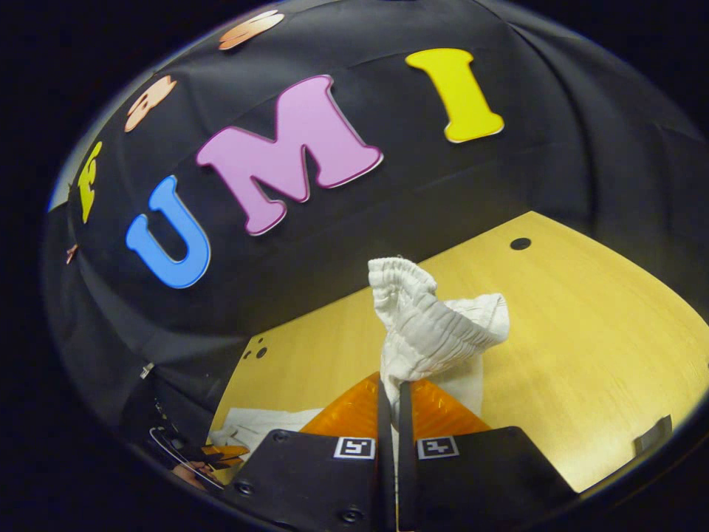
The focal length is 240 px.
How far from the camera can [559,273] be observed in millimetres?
238

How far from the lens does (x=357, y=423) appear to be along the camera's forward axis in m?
0.09

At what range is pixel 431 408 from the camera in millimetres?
96

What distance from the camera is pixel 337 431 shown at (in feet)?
0.26

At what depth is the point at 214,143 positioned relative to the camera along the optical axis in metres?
0.28

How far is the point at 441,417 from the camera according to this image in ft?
0.28

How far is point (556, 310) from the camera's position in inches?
7.97

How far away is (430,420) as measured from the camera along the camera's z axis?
0.09 metres
